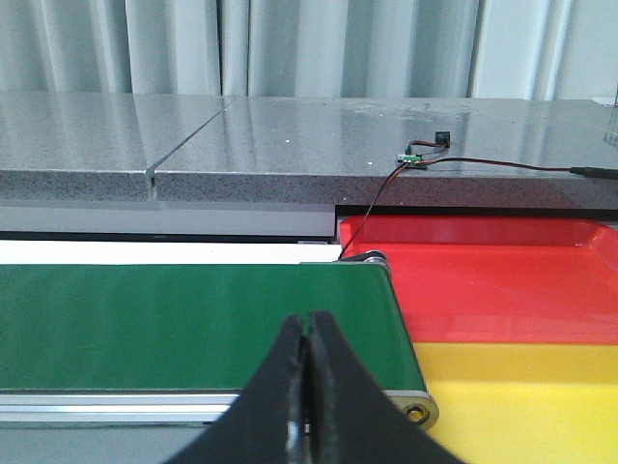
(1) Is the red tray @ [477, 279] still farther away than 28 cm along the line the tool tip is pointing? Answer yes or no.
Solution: Yes
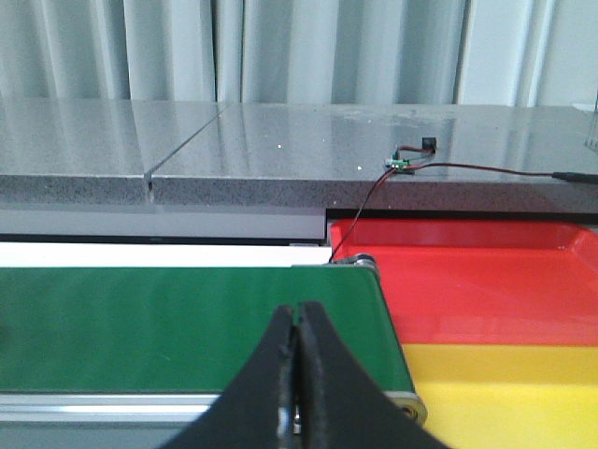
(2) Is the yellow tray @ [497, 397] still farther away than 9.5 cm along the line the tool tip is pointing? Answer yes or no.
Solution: Yes
